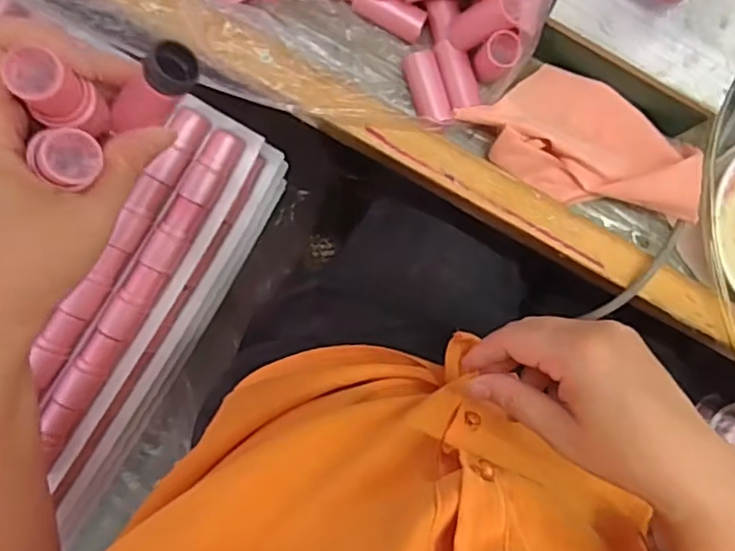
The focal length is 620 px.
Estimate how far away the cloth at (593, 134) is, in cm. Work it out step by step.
Endpoints: (491, 104), (696, 220)
Real size ≈ 15.0 cm
Size in the image = √((696 - 491)² + (220 - 104)²) = 236 px
Distance = focal length · real size / size in the image = 620 · 15.0 / 236 = 39.4 cm
